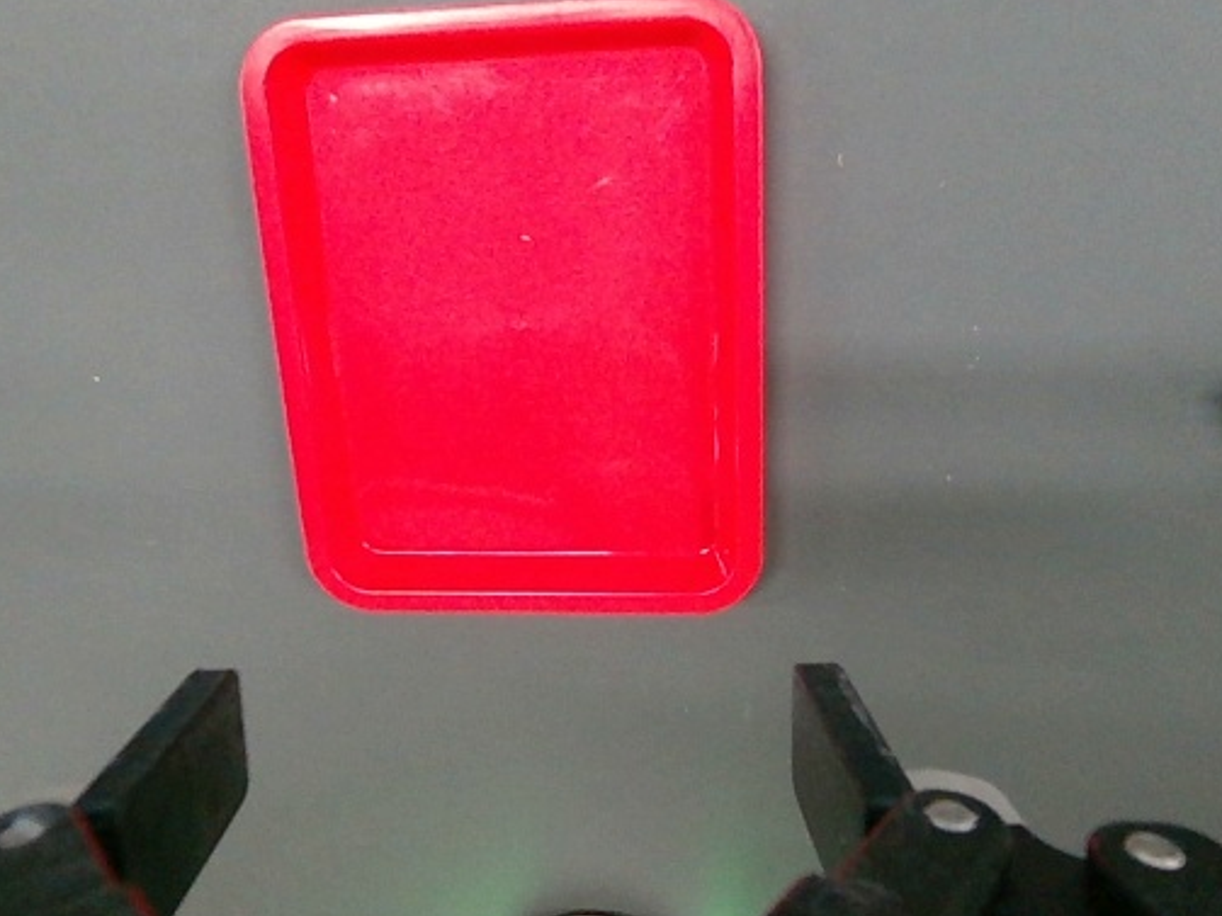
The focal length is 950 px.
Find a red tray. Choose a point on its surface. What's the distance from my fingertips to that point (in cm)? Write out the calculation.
Where the fingertips would meet: pixel (521, 728), depth ≈ 16.4 cm
Red tray: pixel (513, 302), depth ≈ 52.5 cm
Ahead = object depth − fingertip depth = 52.5 − 16.4 = 36.1 cm
Right of the fingertips ≈ -2.7 cm
Down from the fingertips ≈ -10.1 cm
Distance = √(ahead² + right² + down²) = √(36.1² + (-2.7)² + (-10.1)²) = 37.6 cm
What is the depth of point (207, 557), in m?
0.592
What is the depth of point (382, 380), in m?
0.546
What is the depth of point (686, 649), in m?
0.572
